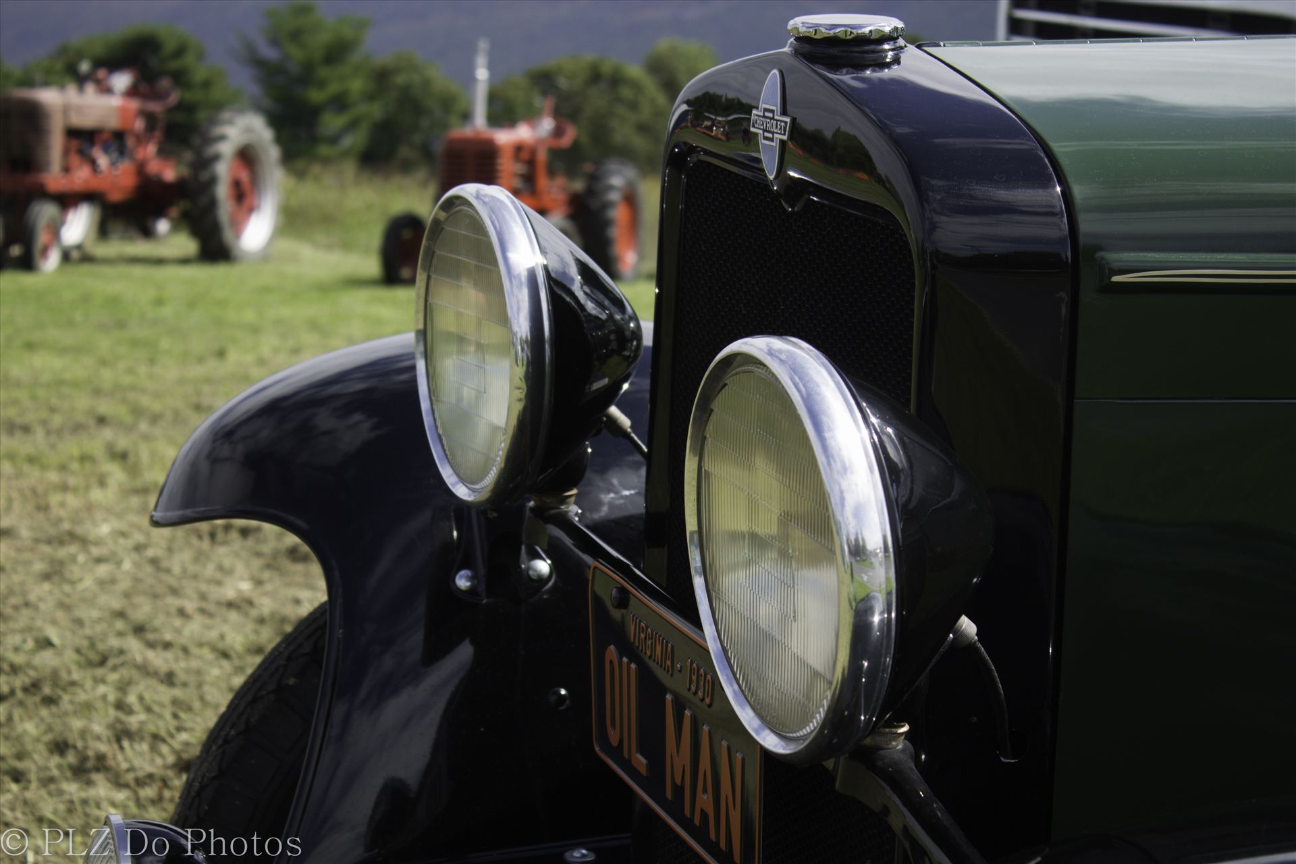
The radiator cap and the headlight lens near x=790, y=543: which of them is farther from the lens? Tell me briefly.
My answer is the radiator cap.
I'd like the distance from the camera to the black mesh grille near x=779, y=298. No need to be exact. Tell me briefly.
1.5 metres from the camera.
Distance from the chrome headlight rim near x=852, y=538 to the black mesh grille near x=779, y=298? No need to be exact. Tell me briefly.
About 0.4 metres apart.
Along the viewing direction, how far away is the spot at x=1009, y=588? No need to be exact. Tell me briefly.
1.3 metres or so.
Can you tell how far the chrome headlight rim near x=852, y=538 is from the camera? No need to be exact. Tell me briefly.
That's 1.2 metres.
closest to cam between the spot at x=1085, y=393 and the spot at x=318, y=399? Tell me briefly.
The spot at x=1085, y=393 is in front.
